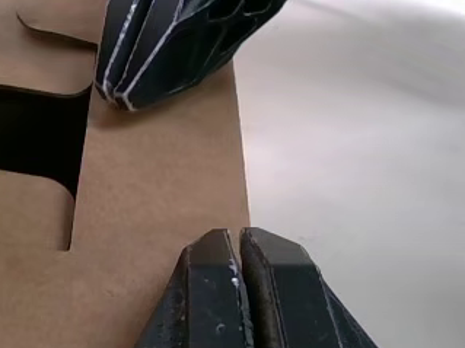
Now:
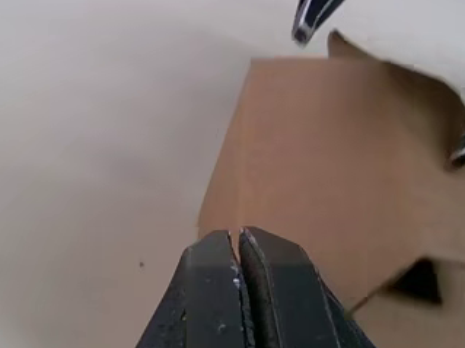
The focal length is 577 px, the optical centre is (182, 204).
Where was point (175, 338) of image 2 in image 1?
on the gripper
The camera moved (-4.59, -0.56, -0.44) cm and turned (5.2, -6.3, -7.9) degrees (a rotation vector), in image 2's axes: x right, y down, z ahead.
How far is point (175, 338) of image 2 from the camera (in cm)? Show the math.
Match in image 1: it moves with the camera, so can't triangulate
Depth: about 6.7 cm
